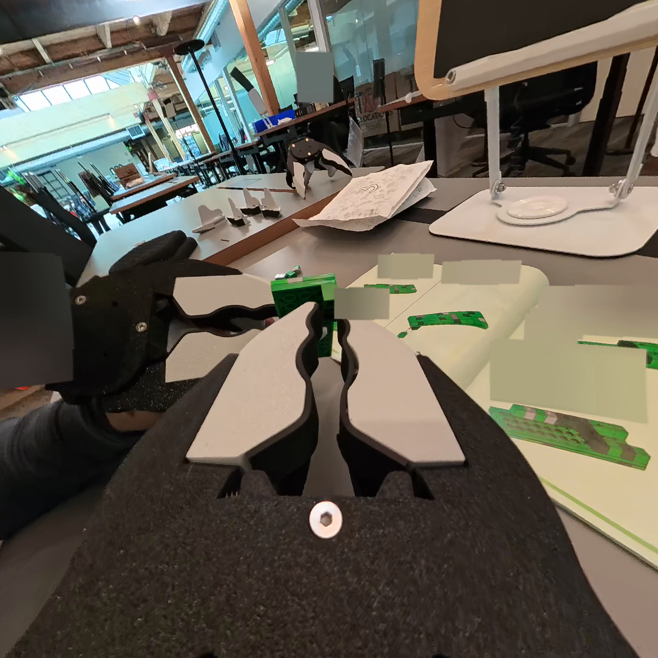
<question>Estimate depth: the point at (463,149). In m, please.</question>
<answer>3.170</answer>
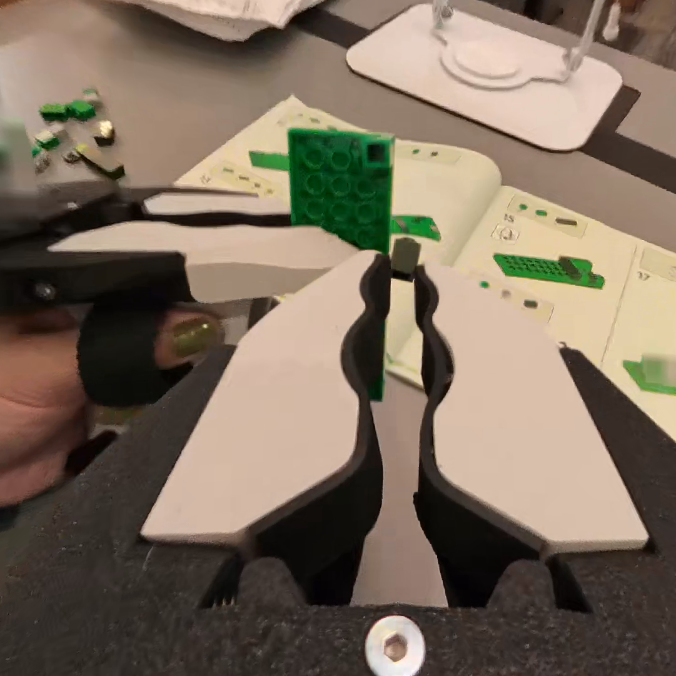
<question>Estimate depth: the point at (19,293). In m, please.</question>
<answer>0.144</answer>
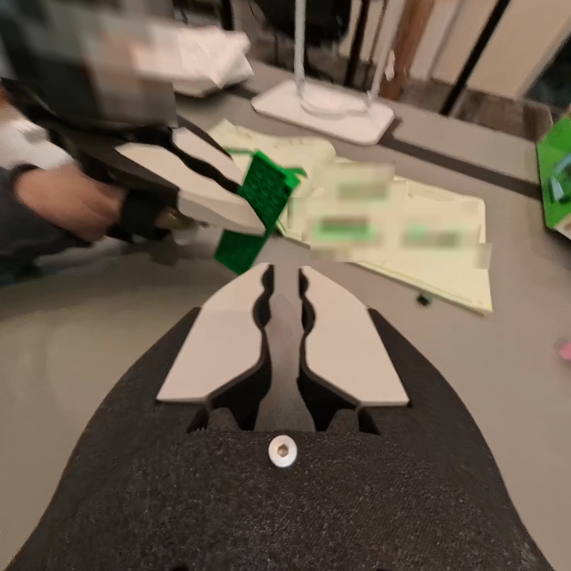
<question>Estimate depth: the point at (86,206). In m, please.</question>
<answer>0.159</answer>
